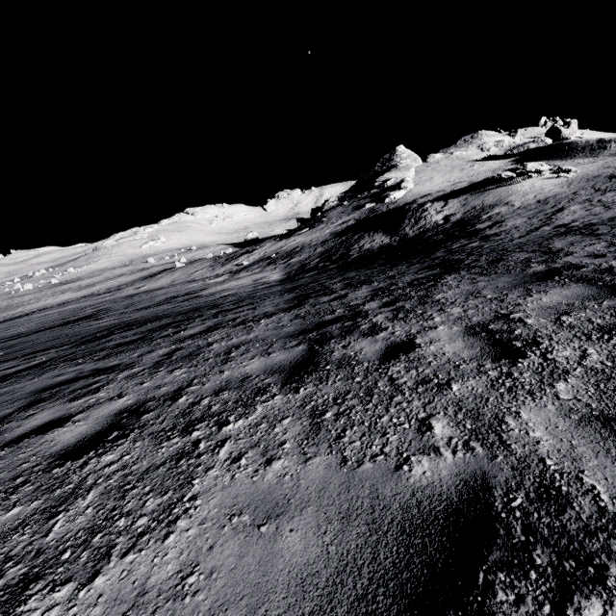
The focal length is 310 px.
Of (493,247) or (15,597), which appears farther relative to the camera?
(493,247)

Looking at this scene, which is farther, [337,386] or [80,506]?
[337,386]

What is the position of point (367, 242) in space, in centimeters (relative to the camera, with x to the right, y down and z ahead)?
(516, -575, 2686)

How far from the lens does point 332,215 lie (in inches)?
2234

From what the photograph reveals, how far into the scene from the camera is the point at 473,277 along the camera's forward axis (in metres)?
6.52

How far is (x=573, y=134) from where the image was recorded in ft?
176

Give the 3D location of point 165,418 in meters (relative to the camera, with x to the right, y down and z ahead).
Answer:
(-1.46, 1.12, 3.14)

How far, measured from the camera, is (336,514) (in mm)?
1671

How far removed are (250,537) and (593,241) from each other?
9740 mm

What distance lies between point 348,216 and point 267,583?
52297mm

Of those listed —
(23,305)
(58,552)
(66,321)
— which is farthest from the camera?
(23,305)

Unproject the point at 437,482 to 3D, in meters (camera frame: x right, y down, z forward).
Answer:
(0.73, 0.98, 1.73)

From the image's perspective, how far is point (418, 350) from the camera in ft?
11.4

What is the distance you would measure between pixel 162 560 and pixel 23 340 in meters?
18.2

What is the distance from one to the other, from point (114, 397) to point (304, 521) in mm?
3352

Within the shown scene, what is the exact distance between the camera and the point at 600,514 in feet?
4.59

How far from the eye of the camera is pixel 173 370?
4.55m

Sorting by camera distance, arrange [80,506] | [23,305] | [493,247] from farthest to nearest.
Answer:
[23,305] > [493,247] > [80,506]

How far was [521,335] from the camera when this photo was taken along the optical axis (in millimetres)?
3299

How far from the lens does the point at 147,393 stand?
3875mm

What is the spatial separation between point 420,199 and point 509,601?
1503 inches

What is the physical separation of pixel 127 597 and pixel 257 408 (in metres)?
1.60
